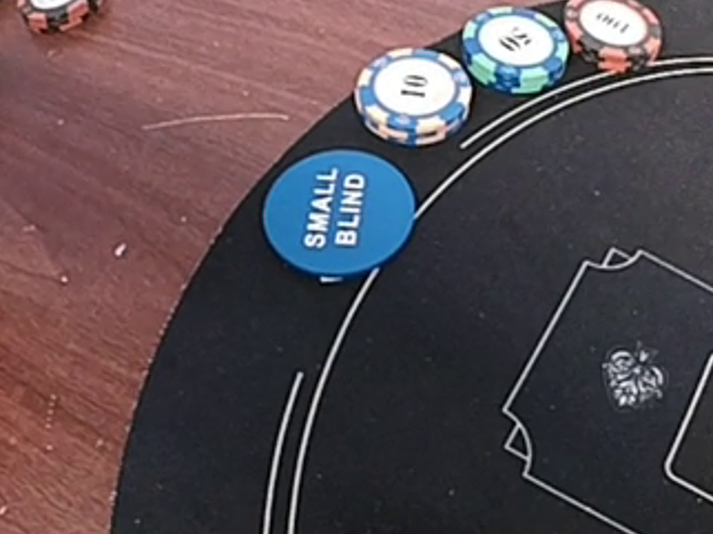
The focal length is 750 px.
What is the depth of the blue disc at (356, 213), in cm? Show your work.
Actual span ≈ 4.9 cm
Edges: (264, 213), (415, 213)
Span in pixels = 415 - 264 = 151 px
Depth = focal length × actual span / span in pixels = 750 × 4.9 / 151 = 24.3 cm
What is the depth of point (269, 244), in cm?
23.7
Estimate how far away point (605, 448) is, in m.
0.209
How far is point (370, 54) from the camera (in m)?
0.278
